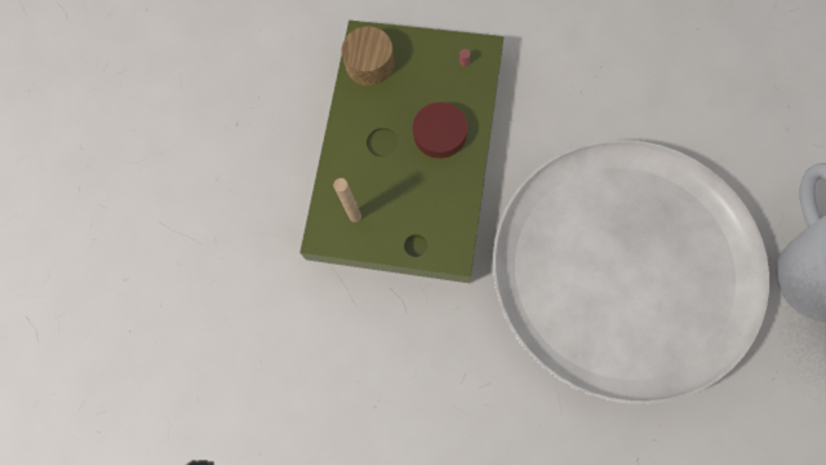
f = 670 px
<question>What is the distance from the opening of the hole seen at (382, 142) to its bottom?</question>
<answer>0.005 meters</answer>
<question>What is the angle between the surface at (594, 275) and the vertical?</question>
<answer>90°</answer>
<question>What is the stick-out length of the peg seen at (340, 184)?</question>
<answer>0.068 meters</answer>
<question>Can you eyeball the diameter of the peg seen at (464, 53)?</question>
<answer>0.008 meters</answer>
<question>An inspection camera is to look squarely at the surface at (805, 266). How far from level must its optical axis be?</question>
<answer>1°</answer>
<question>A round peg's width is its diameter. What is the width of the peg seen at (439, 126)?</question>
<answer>0.042 meters</answer>
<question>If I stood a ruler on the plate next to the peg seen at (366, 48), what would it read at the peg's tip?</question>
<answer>0.022 meters</answer>
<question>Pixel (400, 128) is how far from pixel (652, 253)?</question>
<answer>0.213 meters</answer>
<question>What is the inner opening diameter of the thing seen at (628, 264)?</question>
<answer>0.192 meters</answer>
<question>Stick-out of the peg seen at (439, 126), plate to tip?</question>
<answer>0.012 meters</answer>
